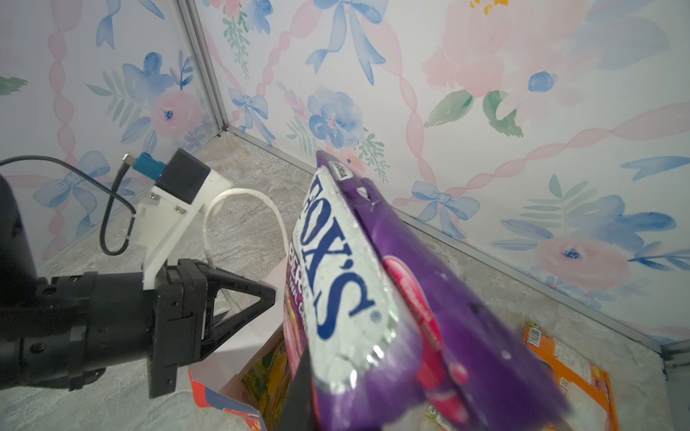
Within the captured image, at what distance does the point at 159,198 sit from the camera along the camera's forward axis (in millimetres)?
167

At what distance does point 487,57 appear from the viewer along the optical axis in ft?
1.280

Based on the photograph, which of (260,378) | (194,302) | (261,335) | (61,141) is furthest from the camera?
(61,141)

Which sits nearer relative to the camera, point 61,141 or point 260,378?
point 260,378

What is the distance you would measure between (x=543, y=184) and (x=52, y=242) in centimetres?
100.7

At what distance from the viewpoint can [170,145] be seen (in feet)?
2.200

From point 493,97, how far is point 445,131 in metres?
0.088

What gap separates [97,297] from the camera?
0.471ft

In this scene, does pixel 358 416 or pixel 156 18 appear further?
pixel 156 18

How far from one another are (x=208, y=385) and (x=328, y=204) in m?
0.202

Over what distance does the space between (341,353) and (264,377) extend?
15.31 inches

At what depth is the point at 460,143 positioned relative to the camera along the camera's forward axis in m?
0.490

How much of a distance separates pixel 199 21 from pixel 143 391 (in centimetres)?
74.2

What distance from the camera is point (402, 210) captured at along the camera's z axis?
0.665 meters

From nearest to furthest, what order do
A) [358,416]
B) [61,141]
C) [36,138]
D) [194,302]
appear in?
[358,416], [194,302], [36,138], [61,141]

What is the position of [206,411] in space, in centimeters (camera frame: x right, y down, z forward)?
(-21.7, 28.7, 37.1)

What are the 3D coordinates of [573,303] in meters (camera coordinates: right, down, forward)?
(0.484, 0.176, 0.570)

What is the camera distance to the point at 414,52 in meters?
0.429

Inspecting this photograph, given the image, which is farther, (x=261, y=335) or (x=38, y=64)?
(x=38, y=64)

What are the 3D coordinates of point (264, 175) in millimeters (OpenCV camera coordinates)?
(-221, -102, 660)

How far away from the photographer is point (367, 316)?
0.065 metres

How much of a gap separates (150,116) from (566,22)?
0.807 metres

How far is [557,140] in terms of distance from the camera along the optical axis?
417mm
